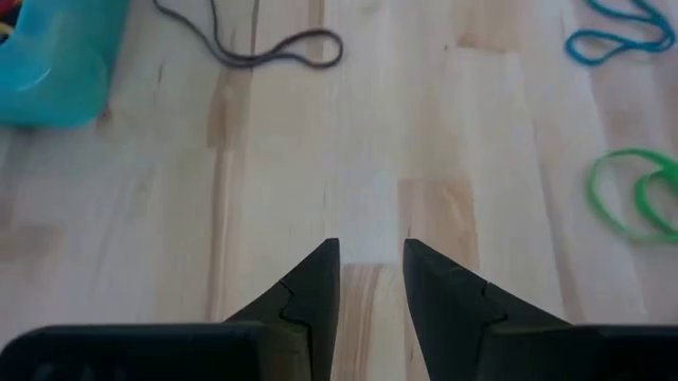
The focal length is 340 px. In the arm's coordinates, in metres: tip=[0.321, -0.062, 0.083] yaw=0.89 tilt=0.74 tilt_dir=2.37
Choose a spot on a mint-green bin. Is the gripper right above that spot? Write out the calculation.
Mint-green bin: at (59, 48)
Where the gripper would land: (350, 283)
Gap right in the picture ≈ -0.142 m
Gap up in the picture ≈ 0.100 m
Picture right, in the arm's axes = (cos(yaw), sin(yaw)) = (cos(0.89), sin(0.89)) = (0.629, 0.777)
Picture up, in the arm's axes = (-sin(yaw), cos(yaw)) = (-0.777, 0.629)
Move = gap right · picture right + gap up · picture up = -0.142 · (0.629, 0.777) + 0.100 · (-0.777, 0.629) = (-0.167, -0.047) m
New position = tip + move = (0.321, -0.062) + (-0.167, -0.047) = (0.154, -0.109) m
Length of the move = √((-0.167)² + (-0.047)²) = 0.173 m
Lined up (within 0.02 m)? 0.173 ≥ 0.02, so no
